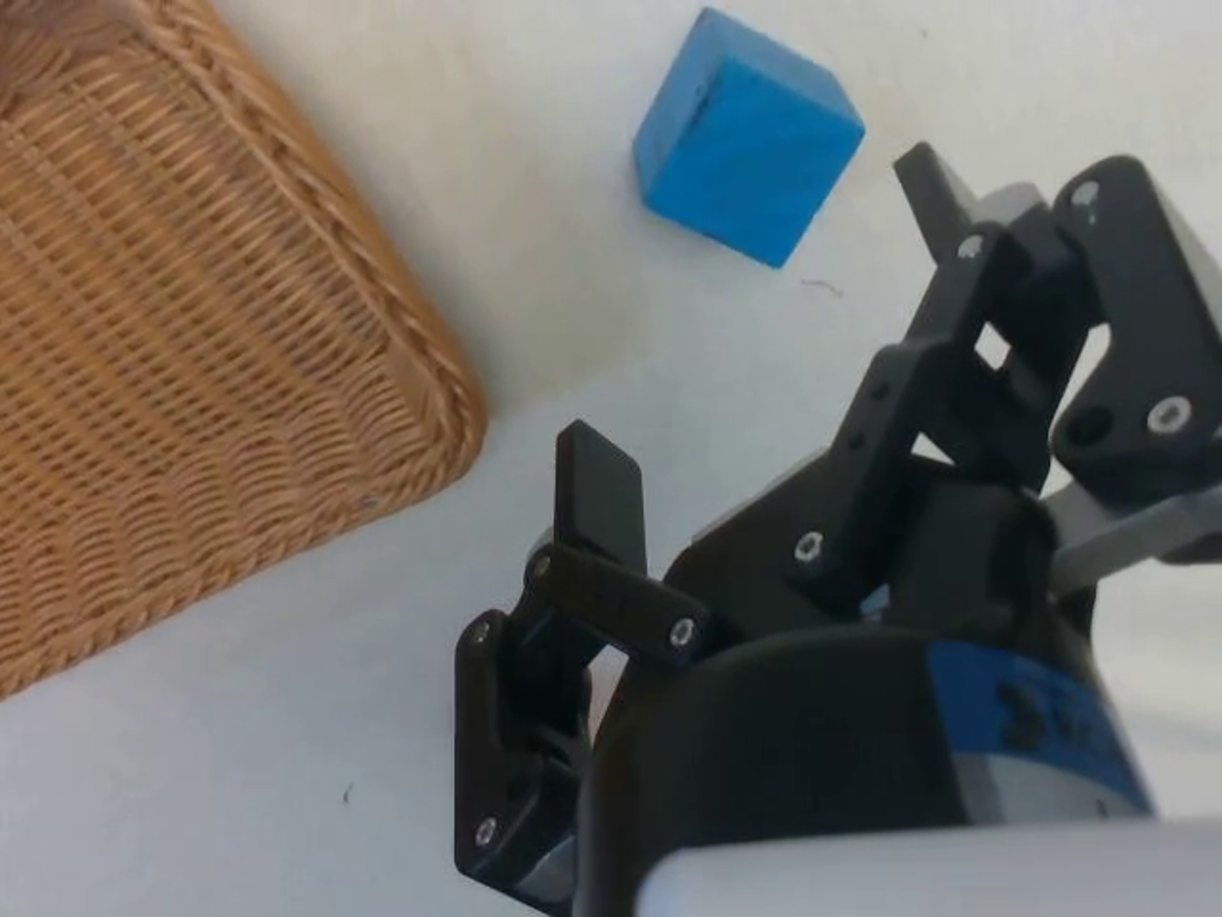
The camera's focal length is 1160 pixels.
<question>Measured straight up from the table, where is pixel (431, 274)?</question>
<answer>0.0 inches</answer>
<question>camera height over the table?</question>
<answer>14.7 inches</answer>
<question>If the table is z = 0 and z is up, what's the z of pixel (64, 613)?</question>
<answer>2.1 inches</answer>
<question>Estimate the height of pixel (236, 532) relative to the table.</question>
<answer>2.2 inches</answer>
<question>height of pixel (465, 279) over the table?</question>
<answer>0.0 inches</answer>
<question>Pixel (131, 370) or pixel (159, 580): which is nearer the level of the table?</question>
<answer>pixel (131, 370)</answer>
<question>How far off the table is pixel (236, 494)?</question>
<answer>1.5 inches</answer>
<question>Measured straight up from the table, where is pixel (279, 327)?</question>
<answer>0.7 inches</answer>
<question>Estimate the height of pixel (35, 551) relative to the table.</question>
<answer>0.8 inches</answer>
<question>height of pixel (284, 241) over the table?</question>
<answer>0.6 inches</answer>
